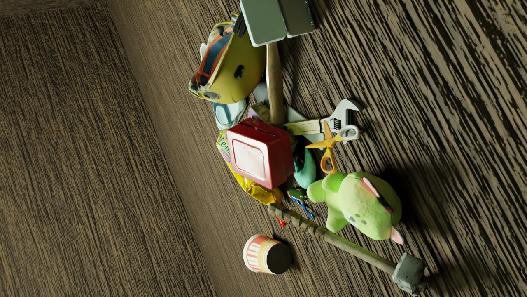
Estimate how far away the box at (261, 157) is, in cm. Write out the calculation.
Edges: (260, 120), (260, 185)
Actual span ≈ 15.4 cm
Span in the image = 185 - 120 = 65 px
Focal length ≈ 380 px
Distance from the camera = focal length · actual span / span in the image = 380 · 15.4 / 65 = 90.0 cm
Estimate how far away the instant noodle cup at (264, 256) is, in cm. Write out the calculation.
Edges: (242, 254), (292, 254)
Actual span ≈ 15.7 cm
Span in the image = 292 - 242 = 50 px
Distance from the camera = focal length · actual span / span in the image = 380 · 15.7 / 50 = 119.3 cm
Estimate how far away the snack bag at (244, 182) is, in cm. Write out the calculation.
Edges: (218, 134), (280, 203)
Actual span ≈ 26.4 cm
Span in the image = √((280 - 218)² + (203 - 134)²) = 93 px
Distance from the camera = focal length · actual span / span in the image = 380 · 26.4 / 93 = 107.9 cm
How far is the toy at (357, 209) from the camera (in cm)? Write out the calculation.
Edges: (306, 193), (402, 211)
Actual span ≈ 17.3 cm
Span in the image = √((402 - 306)² + (211 - 193)²) = 98 px
Distance from the camera = focal length · actual span / span in the image = 380 · 17.3 / 98 = 67.1 cm
